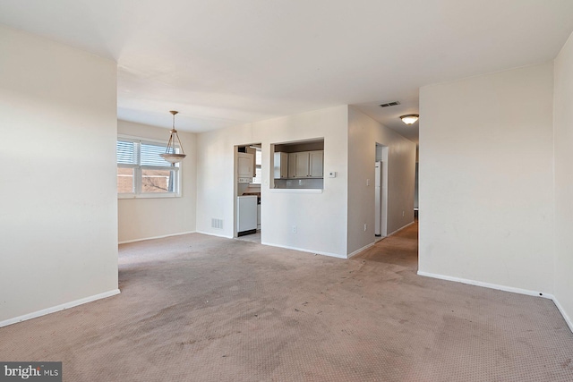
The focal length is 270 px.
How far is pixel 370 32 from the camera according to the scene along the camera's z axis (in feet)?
7.55

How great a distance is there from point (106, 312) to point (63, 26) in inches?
99.3

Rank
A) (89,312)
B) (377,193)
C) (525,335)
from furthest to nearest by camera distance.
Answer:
(377,193), (89,312), (525,335)

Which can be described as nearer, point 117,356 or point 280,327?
point 117,356

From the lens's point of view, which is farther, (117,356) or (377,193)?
(377,193)

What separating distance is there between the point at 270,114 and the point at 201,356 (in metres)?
4.10

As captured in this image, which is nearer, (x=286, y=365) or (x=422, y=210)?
(x=286, y=365)

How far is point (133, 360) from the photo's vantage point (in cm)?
180

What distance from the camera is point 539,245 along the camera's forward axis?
2871 mm

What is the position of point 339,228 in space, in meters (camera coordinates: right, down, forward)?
(0.88, 0.62, 4.45)

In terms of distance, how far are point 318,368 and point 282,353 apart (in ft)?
0.90

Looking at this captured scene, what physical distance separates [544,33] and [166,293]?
4364mm

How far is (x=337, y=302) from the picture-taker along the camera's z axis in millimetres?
2721

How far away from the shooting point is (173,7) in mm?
2008

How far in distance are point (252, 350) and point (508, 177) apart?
3223 millimetres

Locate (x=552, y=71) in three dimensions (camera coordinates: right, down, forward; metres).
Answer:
(2.78, -1.25, 2.81)

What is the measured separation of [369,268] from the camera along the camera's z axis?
12.6 feet

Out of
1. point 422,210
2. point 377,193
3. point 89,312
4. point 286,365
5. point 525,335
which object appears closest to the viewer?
point 286,365

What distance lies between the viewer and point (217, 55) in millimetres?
2727

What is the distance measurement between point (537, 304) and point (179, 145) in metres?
6.71

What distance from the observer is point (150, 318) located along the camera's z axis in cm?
238

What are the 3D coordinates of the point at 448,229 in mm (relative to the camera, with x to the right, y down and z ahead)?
(2037, 485, 3395)

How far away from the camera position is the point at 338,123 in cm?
446
